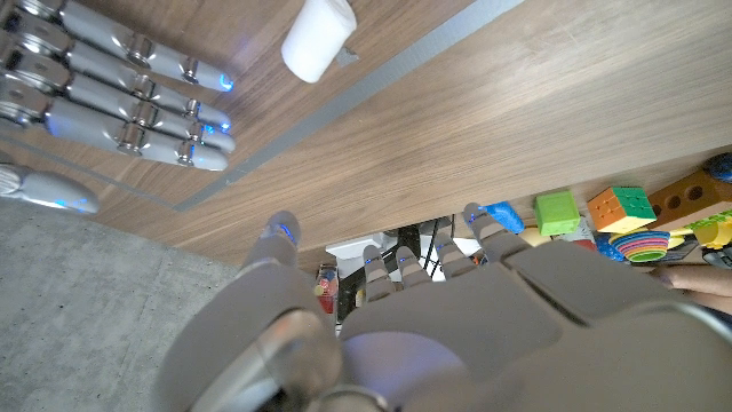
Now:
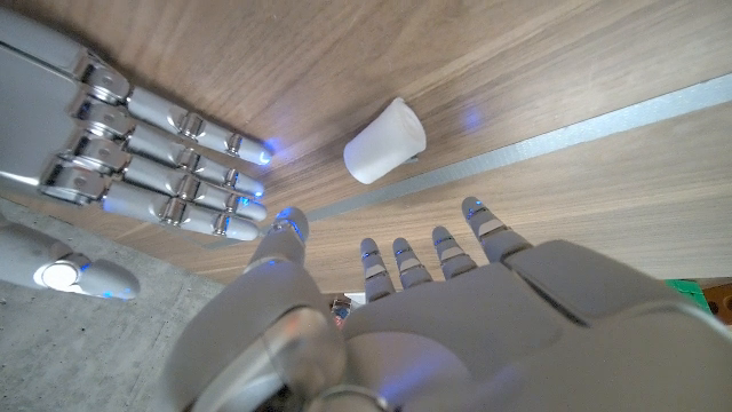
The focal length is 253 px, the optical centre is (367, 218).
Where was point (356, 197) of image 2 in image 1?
[311, 116]
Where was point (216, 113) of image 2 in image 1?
[150, 23]
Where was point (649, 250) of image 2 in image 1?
[585, 140]
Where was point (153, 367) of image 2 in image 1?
[142, 339]
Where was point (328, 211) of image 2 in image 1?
[288, 139]
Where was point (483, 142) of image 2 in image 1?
[414, 26]
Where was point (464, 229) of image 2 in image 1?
[420, 142]
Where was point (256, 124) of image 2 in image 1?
[193, 32]
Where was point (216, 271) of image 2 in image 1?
[194, 241]
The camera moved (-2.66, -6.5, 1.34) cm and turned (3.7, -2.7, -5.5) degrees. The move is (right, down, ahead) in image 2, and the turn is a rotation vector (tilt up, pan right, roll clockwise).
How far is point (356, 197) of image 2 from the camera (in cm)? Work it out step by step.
Same point in image 1: (311, 116)
Lens distortion: small, but non-square pixels can throw off triangulation
Depth by eye ≈ 26.1 cm
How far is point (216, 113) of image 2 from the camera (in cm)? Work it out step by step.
Same point in image 1: (150, 23)
Lens distortion: small, but non-square pixels can throw off triangulation
Depth by eye ≈ 19.9 cm
